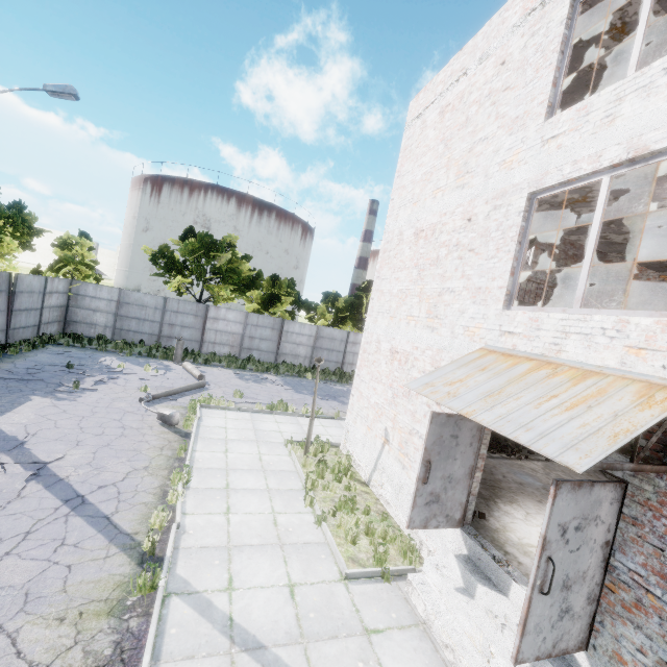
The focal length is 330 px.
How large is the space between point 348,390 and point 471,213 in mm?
16591

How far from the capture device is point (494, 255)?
6684mm

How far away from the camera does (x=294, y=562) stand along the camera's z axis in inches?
247

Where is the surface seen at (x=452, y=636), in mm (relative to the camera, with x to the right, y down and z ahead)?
(1795, 4553, 5016)

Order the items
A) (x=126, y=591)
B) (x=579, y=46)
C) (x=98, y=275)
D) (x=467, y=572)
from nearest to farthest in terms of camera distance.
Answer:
(x=126, y=591) < (x=467, y=572) < (x=579, y=46) < (x=98, y=275)

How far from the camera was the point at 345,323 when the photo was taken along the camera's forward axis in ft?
109

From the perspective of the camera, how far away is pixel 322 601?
18.1ft

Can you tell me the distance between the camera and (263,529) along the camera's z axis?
275 inches

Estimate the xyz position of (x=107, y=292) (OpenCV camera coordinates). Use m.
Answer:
(-15.58, -2.84, 23.03)

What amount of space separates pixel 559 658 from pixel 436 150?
421 inches

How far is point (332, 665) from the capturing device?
14.9 feet

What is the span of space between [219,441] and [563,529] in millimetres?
9519

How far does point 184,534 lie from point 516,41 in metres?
12.2

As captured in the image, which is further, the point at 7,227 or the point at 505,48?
the point at 7,227

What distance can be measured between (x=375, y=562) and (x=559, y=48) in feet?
33.5

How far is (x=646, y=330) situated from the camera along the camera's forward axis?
411cm

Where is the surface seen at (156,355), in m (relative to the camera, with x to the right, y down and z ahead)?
(-10.92, 1.38, 20.61)

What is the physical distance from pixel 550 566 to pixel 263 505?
5935 millimetres

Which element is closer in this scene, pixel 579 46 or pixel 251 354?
pixel 579 46

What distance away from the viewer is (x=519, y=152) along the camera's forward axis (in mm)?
6527

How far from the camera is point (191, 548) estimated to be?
6.10m

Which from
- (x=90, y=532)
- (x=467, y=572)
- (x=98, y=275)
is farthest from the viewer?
(x=98, y=275)

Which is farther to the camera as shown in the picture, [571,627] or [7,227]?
[7,227]
